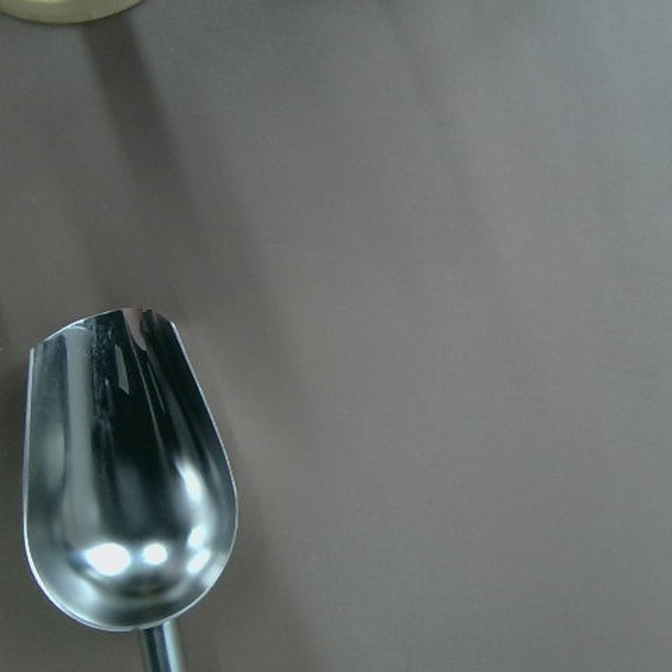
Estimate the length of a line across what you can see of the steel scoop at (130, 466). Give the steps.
True size ≈ 14.9 cm
Edges: (130, 308), (130, 630)
Apparent size = 630 − 308 = 322 px
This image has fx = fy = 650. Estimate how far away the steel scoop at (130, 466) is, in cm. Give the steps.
Depth = focal length × true size ÷ apparent size = 650 × 14.9 ÷ 322 = 30.1 cm
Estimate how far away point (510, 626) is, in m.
0.35
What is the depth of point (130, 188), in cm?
32.9
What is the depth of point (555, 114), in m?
0.34
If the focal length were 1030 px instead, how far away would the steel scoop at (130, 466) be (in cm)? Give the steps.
Depth = focal length × true size ÷ apparent size = 1030 × 14.9 ÷ 322 = 47.7 cm
